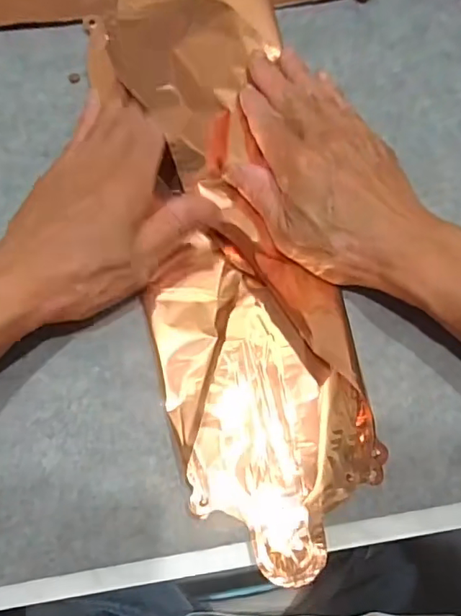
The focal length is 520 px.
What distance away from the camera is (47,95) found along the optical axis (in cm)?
38.7

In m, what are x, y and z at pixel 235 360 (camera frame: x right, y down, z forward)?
(0.003, 0.034, 0.329)

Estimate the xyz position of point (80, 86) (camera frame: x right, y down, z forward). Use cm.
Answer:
(-10.5, -15.0, 39.0)

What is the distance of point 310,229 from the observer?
32.2 cm

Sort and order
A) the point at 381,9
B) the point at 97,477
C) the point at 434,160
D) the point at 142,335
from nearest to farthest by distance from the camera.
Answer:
the point at 97,477 → the point at 142,335 → the point at 434,160 → the point at 381,9

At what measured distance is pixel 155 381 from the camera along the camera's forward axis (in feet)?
1.056

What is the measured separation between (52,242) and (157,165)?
82mm

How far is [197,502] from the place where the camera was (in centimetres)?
29.2

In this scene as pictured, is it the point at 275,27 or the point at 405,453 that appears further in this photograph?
the point at 275,27

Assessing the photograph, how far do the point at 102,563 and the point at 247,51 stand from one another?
13.89 inches

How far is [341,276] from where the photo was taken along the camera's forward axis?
1.084 feet

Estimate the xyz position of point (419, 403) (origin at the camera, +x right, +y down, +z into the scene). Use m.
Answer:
(0.118, 0.060, 0.321)

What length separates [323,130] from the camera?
34.3cm

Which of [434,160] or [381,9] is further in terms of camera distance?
[381,9]

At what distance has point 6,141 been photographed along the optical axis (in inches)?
14.79

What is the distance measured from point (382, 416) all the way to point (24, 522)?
0.732ft

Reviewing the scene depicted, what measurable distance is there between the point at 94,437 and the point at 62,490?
0.116 ft

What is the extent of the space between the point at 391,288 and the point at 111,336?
17.4cm

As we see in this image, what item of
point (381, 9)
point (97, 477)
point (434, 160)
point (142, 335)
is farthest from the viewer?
point (381, 9)

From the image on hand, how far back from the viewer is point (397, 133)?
1.266 feet

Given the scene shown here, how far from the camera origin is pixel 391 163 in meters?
0.340
